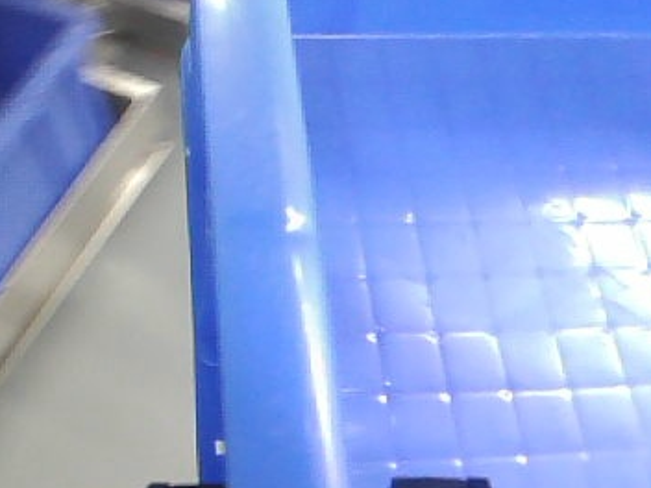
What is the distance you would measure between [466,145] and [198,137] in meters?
0.209

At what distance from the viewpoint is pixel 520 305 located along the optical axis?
0.306 m

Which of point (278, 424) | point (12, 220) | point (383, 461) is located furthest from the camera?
point (12, 220)

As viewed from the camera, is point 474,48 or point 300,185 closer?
point 300,185

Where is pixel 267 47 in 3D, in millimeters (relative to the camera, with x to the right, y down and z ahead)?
(-9, -30, 139)

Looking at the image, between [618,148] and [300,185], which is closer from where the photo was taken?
[300,185]

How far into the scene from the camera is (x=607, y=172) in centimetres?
34.6

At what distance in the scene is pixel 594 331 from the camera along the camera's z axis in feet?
1.015

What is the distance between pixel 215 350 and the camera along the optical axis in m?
0.119

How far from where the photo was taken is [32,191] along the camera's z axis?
92.6 centimetres

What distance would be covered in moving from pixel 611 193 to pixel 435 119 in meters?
0.070

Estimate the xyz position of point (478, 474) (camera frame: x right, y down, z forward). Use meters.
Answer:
(0.048, 0.073, 0.288)

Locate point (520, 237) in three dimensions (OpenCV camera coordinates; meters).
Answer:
(0.070, -0.002, 0.330)

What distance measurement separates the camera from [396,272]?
1.029 ft

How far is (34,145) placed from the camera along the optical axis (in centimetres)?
89.3

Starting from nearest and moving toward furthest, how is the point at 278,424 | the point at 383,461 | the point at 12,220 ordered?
the point at 278,424 → the point at 383,461 → the point at 12,220

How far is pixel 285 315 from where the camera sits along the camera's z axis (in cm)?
11.2

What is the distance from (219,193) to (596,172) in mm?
253

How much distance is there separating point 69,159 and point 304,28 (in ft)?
2.207

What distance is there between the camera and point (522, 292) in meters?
0.311

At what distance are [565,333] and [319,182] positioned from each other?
99 millimetres

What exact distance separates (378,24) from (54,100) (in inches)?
23.83
